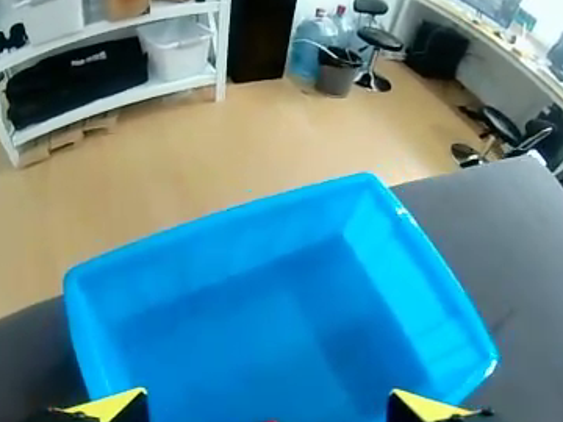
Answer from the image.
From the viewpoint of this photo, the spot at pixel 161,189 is 1219 mm away.
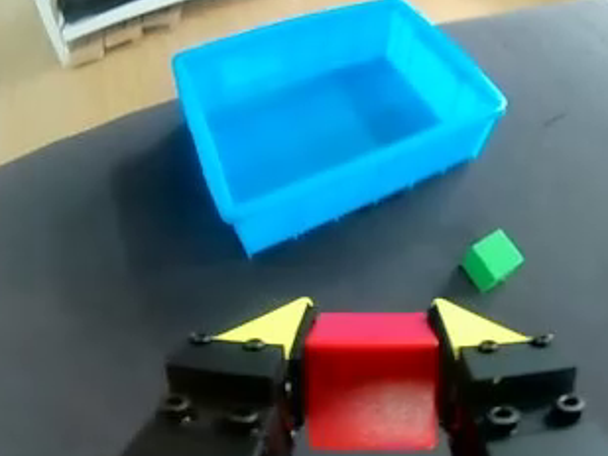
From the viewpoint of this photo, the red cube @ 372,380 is 102 mm away.
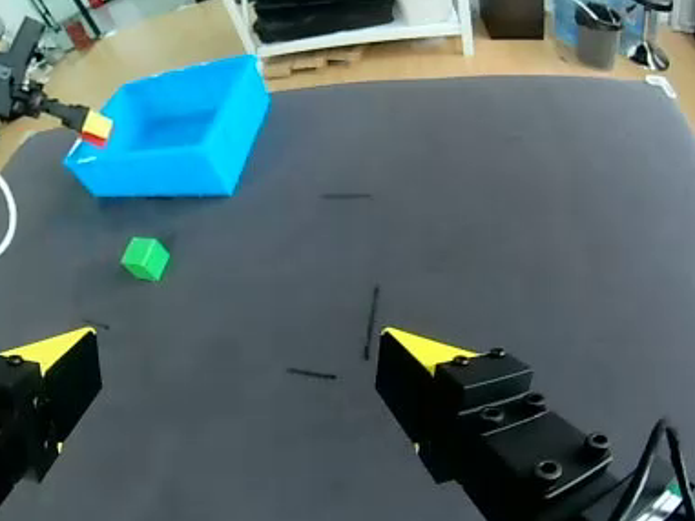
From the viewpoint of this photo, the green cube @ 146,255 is 321 mm away.
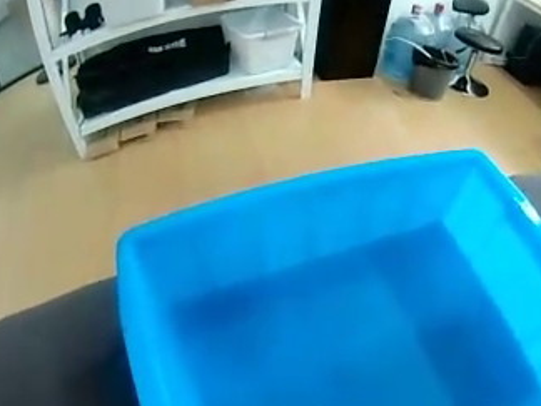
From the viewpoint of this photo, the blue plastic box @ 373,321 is 197 mm away.
